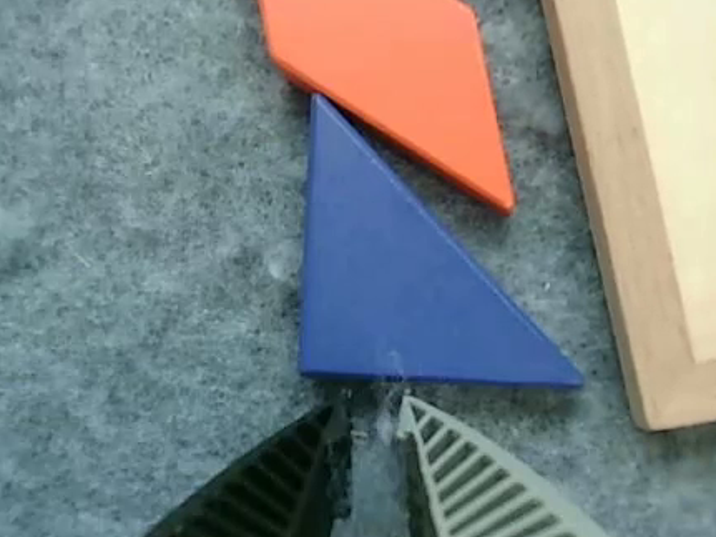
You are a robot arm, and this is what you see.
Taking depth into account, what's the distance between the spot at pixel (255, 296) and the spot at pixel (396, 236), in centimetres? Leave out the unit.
2.9
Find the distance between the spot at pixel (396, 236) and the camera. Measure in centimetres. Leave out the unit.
12.4
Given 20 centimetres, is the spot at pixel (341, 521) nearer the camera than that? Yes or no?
Yes.
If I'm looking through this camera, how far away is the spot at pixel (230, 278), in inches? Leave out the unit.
5.3
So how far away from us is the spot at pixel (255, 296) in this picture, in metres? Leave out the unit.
0.134
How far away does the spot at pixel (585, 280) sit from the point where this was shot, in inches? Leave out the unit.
5.1
